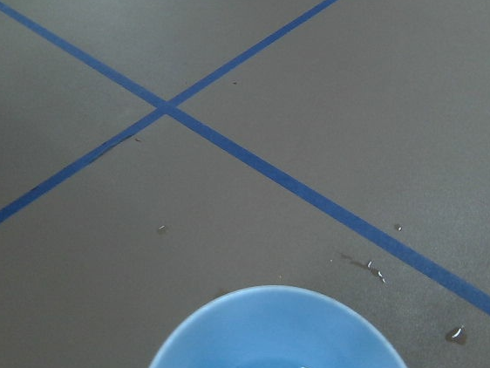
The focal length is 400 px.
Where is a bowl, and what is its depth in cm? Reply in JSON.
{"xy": [266, 348], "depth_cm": 15.2}
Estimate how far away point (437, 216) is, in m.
0.238
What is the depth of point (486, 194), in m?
0.247
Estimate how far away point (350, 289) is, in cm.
21.3
